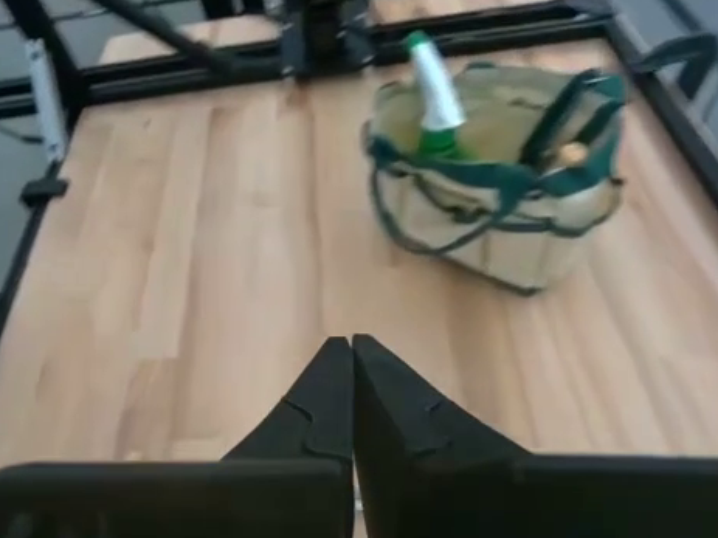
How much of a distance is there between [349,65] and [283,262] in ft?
1.031

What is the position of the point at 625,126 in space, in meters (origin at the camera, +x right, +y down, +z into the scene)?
(0.298, -0.161, 0.602)

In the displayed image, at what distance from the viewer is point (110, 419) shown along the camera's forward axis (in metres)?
0.423

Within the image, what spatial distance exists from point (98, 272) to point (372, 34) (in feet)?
1.592

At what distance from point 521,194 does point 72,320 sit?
0.437m

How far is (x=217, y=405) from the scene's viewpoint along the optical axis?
0.429m

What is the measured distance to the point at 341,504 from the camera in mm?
35

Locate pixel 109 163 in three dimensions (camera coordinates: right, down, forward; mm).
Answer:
(-324, -137, 617)

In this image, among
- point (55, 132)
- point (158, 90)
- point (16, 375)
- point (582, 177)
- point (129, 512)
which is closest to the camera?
point (129, 512)

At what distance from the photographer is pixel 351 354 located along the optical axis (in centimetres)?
9.4

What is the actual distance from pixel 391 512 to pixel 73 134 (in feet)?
2.437

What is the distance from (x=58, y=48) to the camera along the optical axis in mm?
618

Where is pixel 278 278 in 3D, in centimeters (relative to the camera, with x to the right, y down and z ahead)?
(-8.3, 0.9, 50.3)

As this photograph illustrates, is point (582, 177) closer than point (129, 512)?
No

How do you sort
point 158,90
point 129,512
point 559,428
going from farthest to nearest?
point 158,90
point 559,428
point 129,512

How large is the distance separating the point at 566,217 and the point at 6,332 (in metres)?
0.533

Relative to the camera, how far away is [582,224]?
39.2 cm

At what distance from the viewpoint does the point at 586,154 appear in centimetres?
38.0

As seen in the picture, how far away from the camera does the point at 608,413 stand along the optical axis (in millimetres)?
418

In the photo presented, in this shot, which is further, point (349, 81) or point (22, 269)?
point (349, 81)

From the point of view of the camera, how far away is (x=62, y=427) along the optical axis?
42.1 cm

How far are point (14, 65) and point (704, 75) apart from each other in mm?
2834

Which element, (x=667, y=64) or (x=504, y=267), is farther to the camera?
(x=667, y=64)
